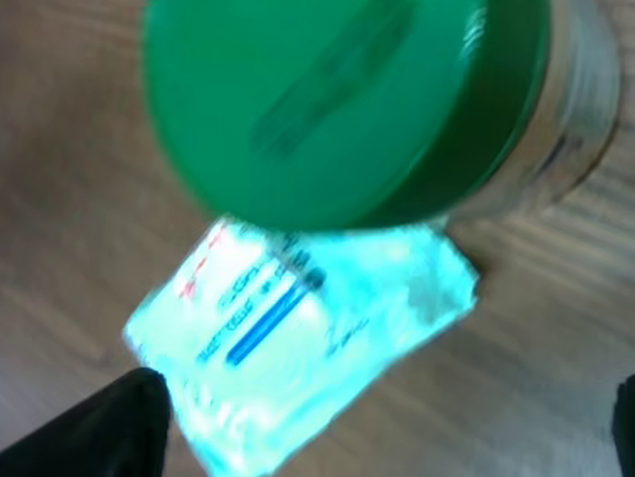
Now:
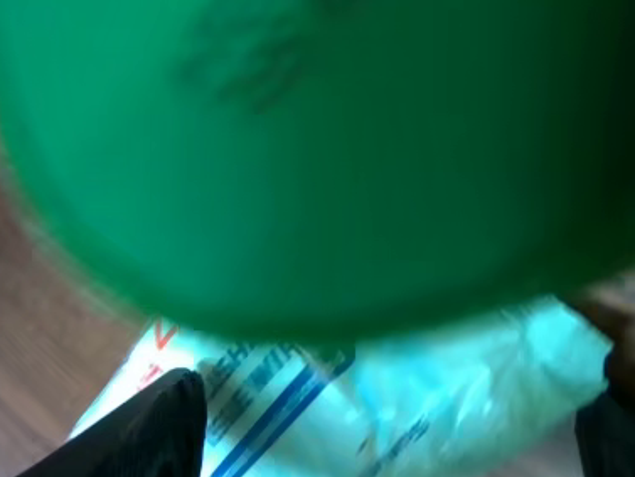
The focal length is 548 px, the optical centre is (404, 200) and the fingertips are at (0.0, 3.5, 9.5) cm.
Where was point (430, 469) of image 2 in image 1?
[368, 348]
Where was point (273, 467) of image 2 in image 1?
[269, 347]
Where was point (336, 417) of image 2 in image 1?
[311, 314]
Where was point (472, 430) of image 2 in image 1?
[395, 325]
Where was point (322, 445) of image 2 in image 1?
[301, 332]
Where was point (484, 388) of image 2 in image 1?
[404, 300]
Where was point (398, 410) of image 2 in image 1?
[351, 309]
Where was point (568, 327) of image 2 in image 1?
[459, 268]
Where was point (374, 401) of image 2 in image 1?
[337, 302]
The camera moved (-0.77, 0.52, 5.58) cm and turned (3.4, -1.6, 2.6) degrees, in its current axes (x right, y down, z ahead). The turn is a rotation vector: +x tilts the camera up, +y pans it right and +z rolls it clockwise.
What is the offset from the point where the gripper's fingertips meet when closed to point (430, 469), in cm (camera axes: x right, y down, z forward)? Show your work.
Match in image 1: (368, 348)
Lens distortion: small
With the camera's turn undone = (368, 348) rotated by (-3.4, 1.6, -2.6) degrees = (390, 384)
Disparity in y = 384 - 469 = -85 px
Pixels from centre = 384 - 200 = 184 px
Depth = (focal length * move down - pixels from centre * move ahead) / disparity = (548 * 0.52 - 184 * 5.58) / (-85) = (284.96 - 1026.72) / (-85) = -741.76 / (-85) = 8.7 cm
Right of the camera = (x - centre x) * depth / focal length = (430 - 404) * 8.7 / 548 = 0.4 cm
Down from the camera = (y - centre y) * depth / focal length = (469 - 200) * 8.7 / 548 = 4.3 cm
Offset = (right, down, depth) - fingertips = (0.4, 4.3, 8.7) - (0.0, 3.5, 9.5) = (0.4, 0.8, -0.8) cm
Would closing now pinch that exact spot? yes
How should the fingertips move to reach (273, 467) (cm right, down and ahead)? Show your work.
Match in image 1: (269, 347)
Lens distortion: small
With the camera's turn undone = (269, 347) rotated by (-3.4, 1.6, -2.6) degrees = (290, 387)
Disparity in y = 387 - 467 = -80 px
Pixels from centre = 387 - 200 = 187 px
Depth = (focal length * move down - pixels from centre * move ahead) / disparity = (548 * 0.52 - 187 * 5.58) / (-80) = (284.96 - 1043.46) / (-80) = -758.5 / (-80) = 9.5 cm
Right of the camera = (x - centre x) * depth / focal length = (273 - 404) * 9.5 / 548 = -2.3 cm
Down from the camera = (y - centre y) * depth / focal length = (467 - 200) * 9.5 / 548 = 4.6 cm
Offset = (right, down, depth) - fingertips = (-2.3, 4.6, 9.5) - (0.0, 3.5, 9.5) = (-2.3, 1.1, 0.0) cm
Would closing now pinch that exact spot? maybe
